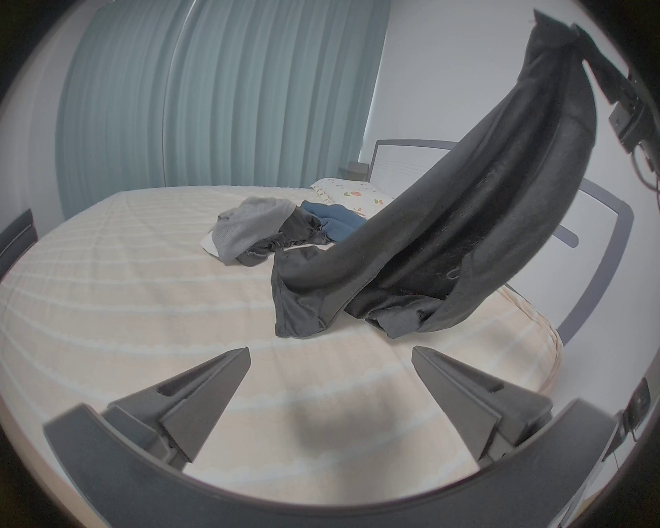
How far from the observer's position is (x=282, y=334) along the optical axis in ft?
0.80

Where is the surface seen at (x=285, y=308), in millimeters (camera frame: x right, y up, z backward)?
(-69, -70, -269)

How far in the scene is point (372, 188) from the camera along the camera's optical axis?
3.614 ft

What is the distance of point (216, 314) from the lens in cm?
24.7

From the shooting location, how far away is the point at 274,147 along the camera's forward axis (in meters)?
1.26

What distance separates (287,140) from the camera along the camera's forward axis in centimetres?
125.9

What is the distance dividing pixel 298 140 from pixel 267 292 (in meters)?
1.45

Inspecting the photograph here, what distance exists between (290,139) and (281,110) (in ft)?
0.84

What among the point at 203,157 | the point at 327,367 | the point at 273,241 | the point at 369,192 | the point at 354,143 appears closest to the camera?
the point at 327,367

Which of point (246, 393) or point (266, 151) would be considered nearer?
point (246, 393)

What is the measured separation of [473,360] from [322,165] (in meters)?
1.69

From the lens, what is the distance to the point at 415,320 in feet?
0.69

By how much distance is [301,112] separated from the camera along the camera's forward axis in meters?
1.16

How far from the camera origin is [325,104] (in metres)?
1.17

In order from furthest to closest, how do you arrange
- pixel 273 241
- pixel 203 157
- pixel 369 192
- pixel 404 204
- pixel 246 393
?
1. pixel 203 157
2. pixel 369 192
3. pixel 273 241
4. pixel 246 393
5. pixel 404 204

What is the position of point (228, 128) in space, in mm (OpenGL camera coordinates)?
(-786, 1056, -1061)

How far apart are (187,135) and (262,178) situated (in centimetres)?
74.5

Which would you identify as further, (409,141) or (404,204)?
(409,141)

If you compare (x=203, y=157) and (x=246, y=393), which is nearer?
(x=246, y=393)

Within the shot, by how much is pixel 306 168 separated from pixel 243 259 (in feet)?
4.55

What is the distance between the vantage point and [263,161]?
1296 millimetres

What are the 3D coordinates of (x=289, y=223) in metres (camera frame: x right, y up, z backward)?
(-0.099, 0.101, -0.432)

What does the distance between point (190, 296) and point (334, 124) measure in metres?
1.66
